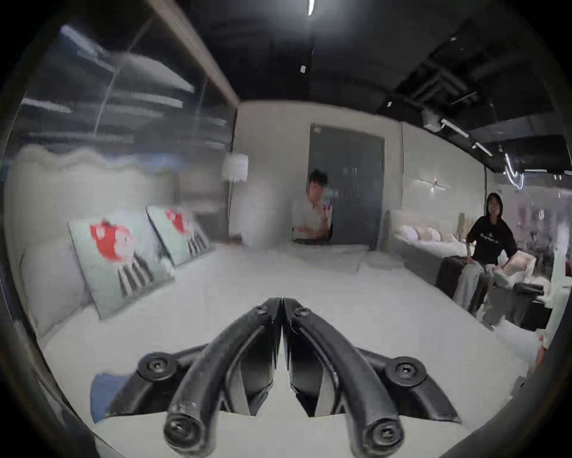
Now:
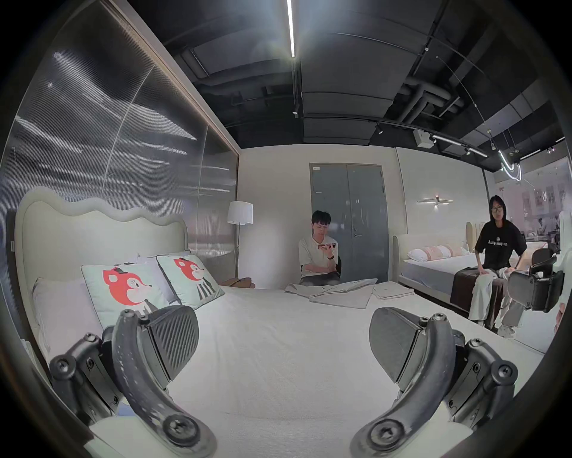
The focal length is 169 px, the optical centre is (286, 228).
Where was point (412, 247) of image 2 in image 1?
[403, 224]
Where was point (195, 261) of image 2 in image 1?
[186, 214]
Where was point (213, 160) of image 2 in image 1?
[210, 113]
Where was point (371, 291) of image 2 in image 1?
[363, 258]
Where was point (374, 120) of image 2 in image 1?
[384, 91]
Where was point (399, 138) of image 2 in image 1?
[407, 114]
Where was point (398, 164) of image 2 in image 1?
[401, 140]
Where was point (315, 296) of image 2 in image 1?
[307, 257]
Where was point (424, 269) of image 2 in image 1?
[412, 248]
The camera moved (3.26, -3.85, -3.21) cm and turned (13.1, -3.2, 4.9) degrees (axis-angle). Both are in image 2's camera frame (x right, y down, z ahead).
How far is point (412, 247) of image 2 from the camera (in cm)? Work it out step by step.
Same point in image 1: (403, 224)
Lens distortion: too large to triangulate
Depth by eye: about 248.5 cm
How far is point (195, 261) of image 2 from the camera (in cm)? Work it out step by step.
Same point in image 1: (186, 214)
Lens distortion: too large to triangulate
Depth by eye: about 115.0 cm
